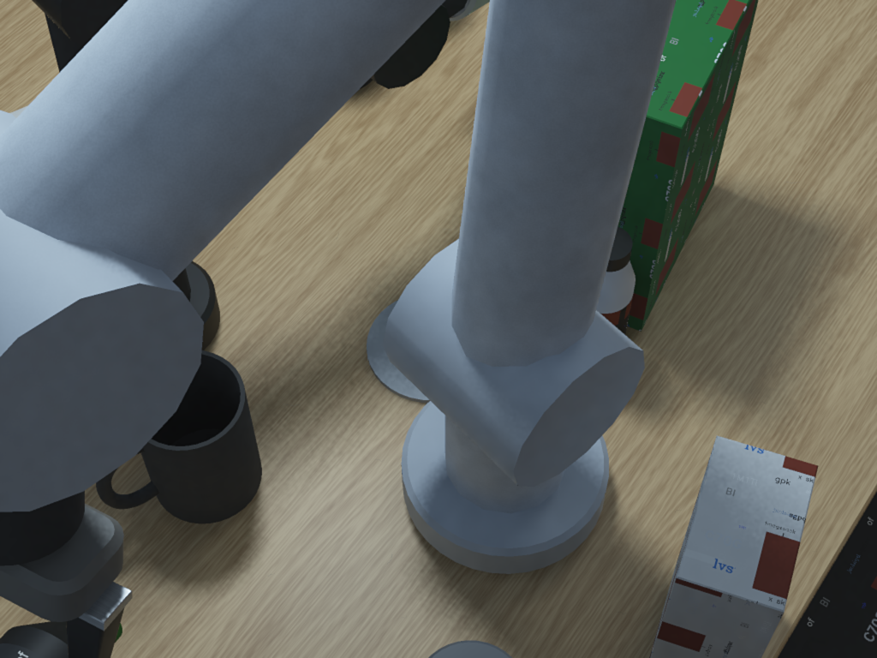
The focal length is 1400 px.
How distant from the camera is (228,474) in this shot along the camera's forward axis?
931 millimetres

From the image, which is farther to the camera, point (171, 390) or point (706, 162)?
point (706, 162)

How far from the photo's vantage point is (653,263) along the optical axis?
39.05 inches

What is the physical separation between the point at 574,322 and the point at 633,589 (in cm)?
25.0

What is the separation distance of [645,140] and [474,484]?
0.816ft

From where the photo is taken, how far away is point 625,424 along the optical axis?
3.333ft

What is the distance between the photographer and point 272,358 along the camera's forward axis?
3.443ft

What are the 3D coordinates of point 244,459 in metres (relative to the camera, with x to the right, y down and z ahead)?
(-0.130, 0.087, 0.939)

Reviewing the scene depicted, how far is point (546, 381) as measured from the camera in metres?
0.79

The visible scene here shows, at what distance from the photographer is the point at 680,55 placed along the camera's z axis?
0.91 meters

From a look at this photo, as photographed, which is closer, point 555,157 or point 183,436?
point 555,157

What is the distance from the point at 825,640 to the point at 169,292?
58.26 inches

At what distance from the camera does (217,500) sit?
0.95 metres

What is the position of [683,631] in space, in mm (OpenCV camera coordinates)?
(141, 174, 810)

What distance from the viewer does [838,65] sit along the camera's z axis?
1.22 metres

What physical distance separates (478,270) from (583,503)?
25.1cm

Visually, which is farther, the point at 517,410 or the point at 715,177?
the point at 715,177
